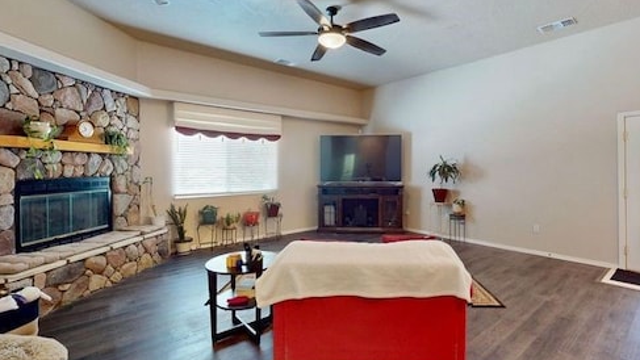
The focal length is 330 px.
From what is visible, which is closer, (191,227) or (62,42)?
(62,42)

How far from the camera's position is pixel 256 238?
6248 millimetres

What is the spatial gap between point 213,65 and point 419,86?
385 centimetres

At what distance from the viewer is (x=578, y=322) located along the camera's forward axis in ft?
8.89

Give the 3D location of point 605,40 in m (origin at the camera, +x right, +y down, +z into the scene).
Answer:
(3.73, -1.83, 3.97)

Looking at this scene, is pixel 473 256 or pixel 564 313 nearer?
pixel 564 313

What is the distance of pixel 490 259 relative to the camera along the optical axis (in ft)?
15.1

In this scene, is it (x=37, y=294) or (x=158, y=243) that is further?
(x=158, y=243)

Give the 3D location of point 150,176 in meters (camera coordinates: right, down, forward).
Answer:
(-2.50, -0.06, 5.18)

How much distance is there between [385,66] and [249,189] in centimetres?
335

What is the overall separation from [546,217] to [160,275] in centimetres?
535

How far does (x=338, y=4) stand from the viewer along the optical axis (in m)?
3.60

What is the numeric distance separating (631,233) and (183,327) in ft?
17.0

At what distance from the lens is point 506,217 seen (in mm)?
5140

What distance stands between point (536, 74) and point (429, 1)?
241 centimetres

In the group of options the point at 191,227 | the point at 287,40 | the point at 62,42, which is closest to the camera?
the point at 62,42

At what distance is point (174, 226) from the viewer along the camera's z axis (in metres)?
5.35

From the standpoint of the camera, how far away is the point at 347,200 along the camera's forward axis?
6.75 metres

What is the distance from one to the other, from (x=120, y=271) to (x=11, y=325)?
4.98ft

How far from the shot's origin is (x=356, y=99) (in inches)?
302

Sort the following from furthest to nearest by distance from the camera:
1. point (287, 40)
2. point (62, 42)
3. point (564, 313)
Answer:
point (287, 40), point (62, 42), point (564, 313)

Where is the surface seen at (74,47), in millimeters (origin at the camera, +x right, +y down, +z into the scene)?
(-2715, -1480, 3885)

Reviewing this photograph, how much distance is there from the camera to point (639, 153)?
3.79 metres
